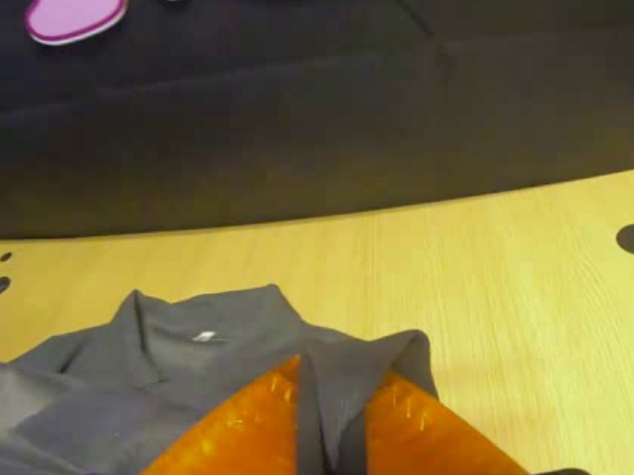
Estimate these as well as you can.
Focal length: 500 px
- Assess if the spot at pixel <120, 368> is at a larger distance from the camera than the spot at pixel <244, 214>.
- No
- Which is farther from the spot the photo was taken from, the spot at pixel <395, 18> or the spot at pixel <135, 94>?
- The spot at pixel <135, 94>
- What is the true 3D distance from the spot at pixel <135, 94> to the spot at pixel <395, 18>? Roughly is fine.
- About 27 centimeters
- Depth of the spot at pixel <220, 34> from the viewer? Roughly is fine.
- About 38 centimeters
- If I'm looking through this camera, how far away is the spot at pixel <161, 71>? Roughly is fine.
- About 42 centimeters
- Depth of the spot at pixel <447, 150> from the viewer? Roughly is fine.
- About 49 centimeters
